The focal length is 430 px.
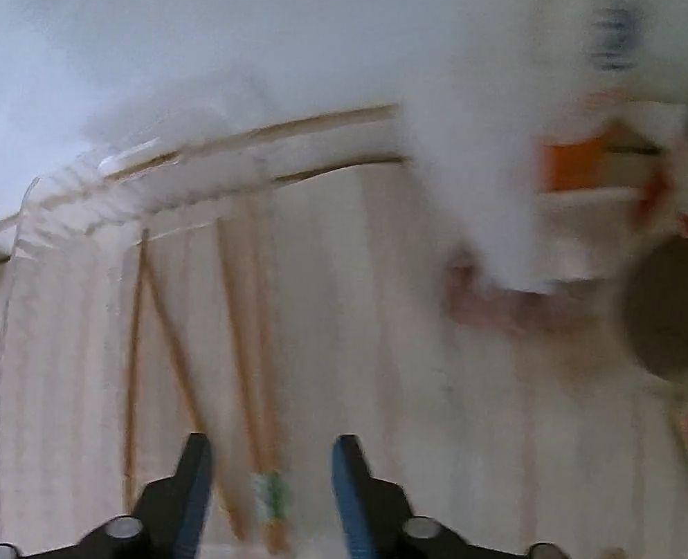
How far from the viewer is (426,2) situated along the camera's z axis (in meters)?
0.18

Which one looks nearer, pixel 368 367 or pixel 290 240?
pixel 368 367

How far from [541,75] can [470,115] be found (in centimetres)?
3.6

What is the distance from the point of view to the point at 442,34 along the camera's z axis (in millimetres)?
201

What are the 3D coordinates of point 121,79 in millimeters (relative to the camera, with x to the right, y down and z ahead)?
(-122, -122, 205)

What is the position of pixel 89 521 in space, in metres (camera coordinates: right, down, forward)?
(-0.184, 0.176, 0.234)

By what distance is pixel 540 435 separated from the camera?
8.61 inches

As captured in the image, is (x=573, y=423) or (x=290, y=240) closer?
(x=573, y=423)

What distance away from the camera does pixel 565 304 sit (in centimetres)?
21.2

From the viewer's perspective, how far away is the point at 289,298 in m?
0.27

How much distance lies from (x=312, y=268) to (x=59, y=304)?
0.735 ft

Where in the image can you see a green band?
(271, 491)

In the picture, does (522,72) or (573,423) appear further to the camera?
(573,423)

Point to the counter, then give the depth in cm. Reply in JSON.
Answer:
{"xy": [482, 422], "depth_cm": 22.7}

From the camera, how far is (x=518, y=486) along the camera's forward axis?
21.1cm

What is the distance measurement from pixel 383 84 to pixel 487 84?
10.6cm

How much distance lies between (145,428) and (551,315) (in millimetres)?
269

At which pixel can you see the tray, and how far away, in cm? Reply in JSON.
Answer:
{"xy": [53, 214], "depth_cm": 30.1}

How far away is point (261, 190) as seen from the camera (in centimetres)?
30.2

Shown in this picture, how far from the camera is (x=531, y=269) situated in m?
0.18
